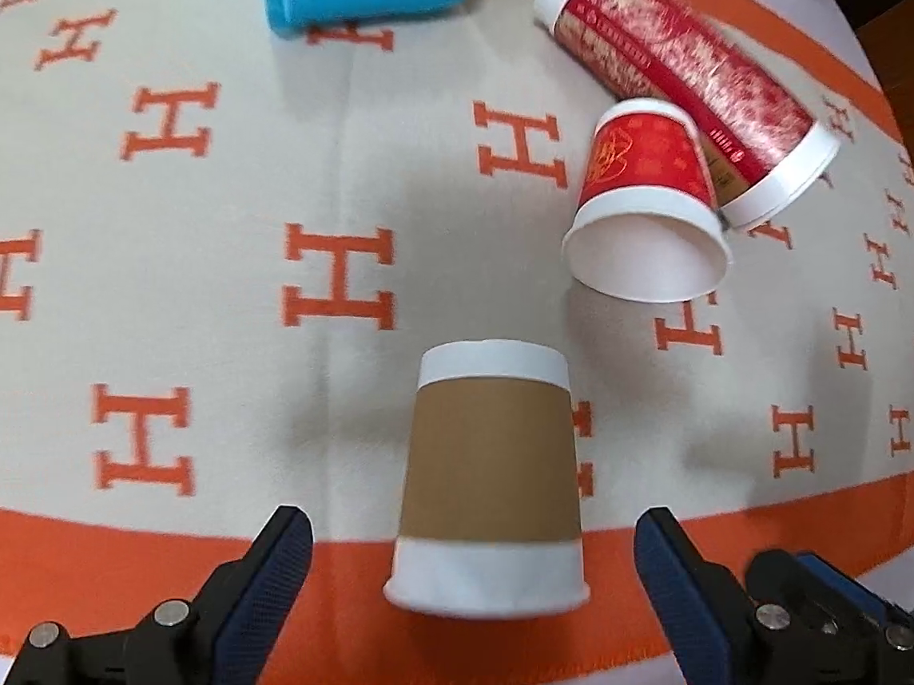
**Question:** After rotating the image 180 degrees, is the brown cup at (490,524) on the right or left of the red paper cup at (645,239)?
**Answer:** right

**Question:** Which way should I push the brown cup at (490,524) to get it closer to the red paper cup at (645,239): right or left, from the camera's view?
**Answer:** right

